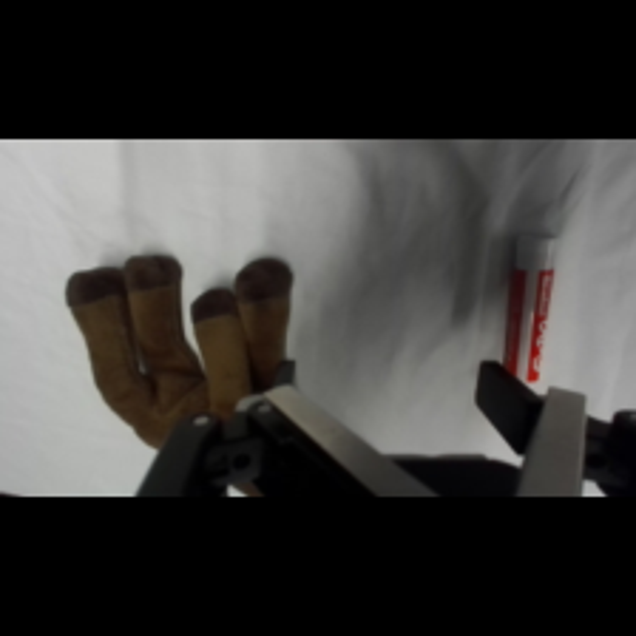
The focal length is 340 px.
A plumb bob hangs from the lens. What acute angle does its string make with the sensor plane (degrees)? 71
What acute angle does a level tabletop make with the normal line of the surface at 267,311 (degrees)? 70
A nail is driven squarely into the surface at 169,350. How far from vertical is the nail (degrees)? 39
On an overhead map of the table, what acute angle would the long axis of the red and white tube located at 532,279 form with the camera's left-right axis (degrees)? 85
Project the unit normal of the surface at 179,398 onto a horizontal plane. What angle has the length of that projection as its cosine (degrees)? 38
